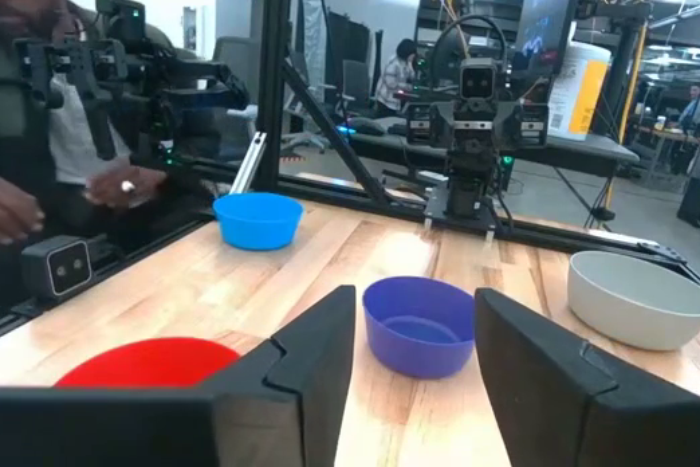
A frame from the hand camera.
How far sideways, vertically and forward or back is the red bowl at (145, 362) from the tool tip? 6.9 in left / 5.4 in down / 6.0 in forward
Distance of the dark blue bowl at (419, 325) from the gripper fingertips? 14.0 in
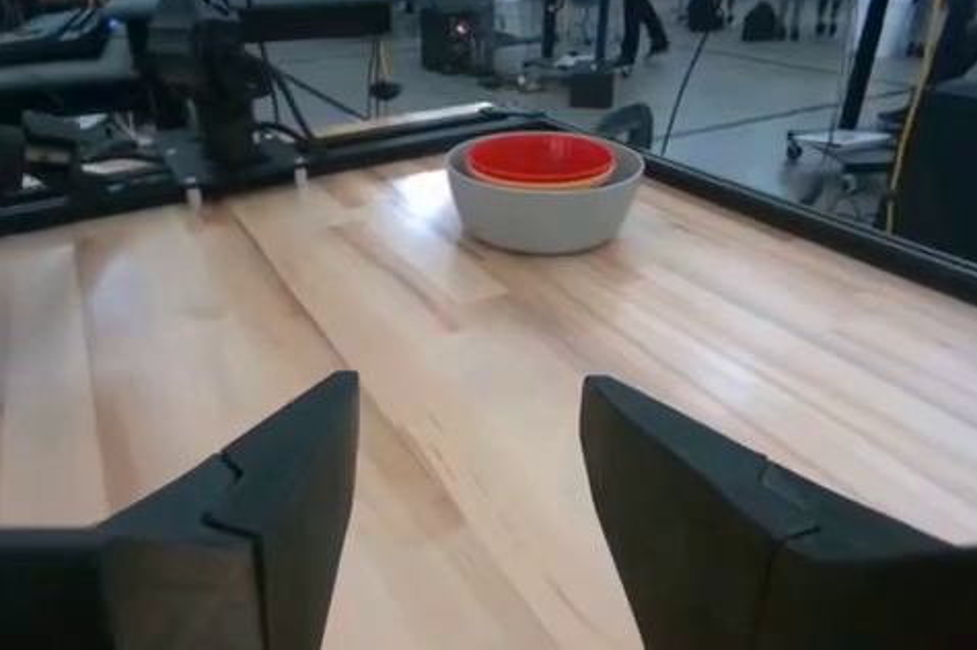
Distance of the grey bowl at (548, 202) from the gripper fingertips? 15.7 in
